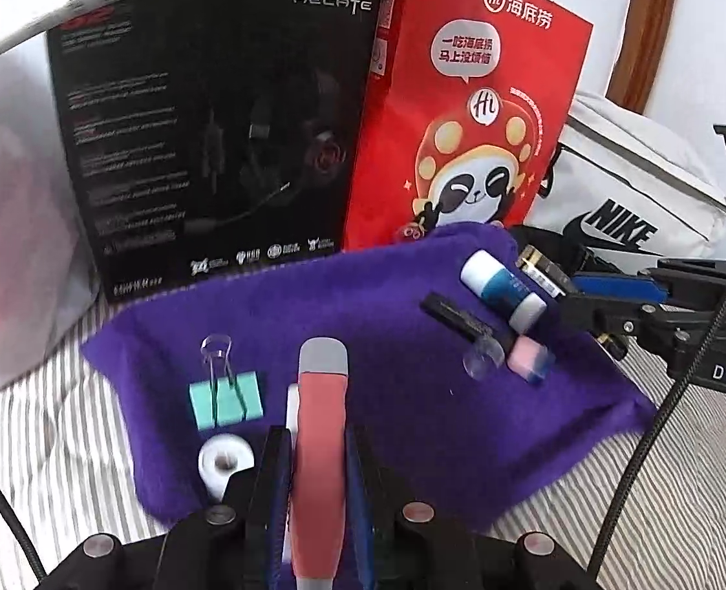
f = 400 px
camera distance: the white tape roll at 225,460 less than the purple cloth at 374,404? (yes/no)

Yes.

